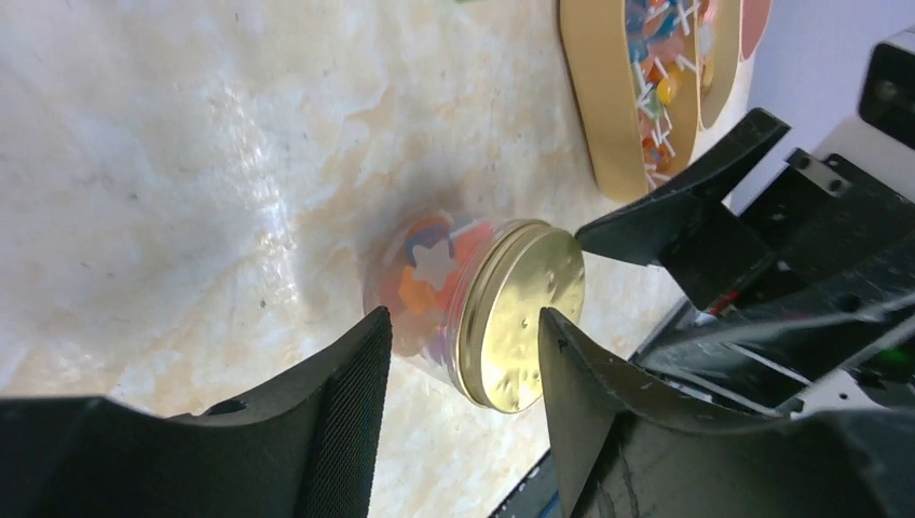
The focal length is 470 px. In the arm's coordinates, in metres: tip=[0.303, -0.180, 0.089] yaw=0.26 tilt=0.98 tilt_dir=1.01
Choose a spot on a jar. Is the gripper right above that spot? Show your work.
Jar: pixel (468, 272)
Going straight down, the gripper lands at: (334, 273)
Offset right in the image ≈ 0.023 m
Offset up in the image ≈ 0.007 m
Image right, in the arm's axes = (cos(yaw), sin(yaw)) = (cos(0.26), sin(0.26)) = (0.966, 0.257)
Image up, in the arm's axes = (-sin(yaw), cos(yaw)) = (-0.257, 0.966)
Move = offset right × image right + offset up × image up = 0.023 × (0.966, 0.257) + 0.007 × (-0.257, 0.966) = (0.020, 0.013) m
Target = tip + move = (0.303, -0.180) + (0.020, 0.013) = (0.323, -0.167) m
Distance to move = √(0.020² + 0.013²) = 0.024 m
Lined up (within 0.02 m)? 0.024 ≥ 0.02, so no
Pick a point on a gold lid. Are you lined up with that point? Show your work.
Gold lid: pixel (529, 280)
Going straight down, the gripper lands at: (334, 273)
Offset right in the image ≈ 0.046 m
Offset up in the image ≈ 0.001 m
Image right, in the arm's axes = (cos(yaw), sin(yaw)) = (cos(0.26), sin(0.26)) = (0.966, 0.257)
Image up, in the arm's axes = (-sin(yaw), cos(yaw)) = (-0.257, 0.966)
Move = offset right × image right + offset up × image up = 0.046 × (0.966, 0.257) + 0.001 × (-0.257, 0.966) = (0.044, 0.013) m
Target = tip + move = (0.303, -0.180) + (0.044, 0.013) = (0.347, -0.167) m
Distance to move = √(0.044² + 0.013²) = 0.046 m
Lined up (within 0.02 m)? 0.046 ≥ 0.02, so no
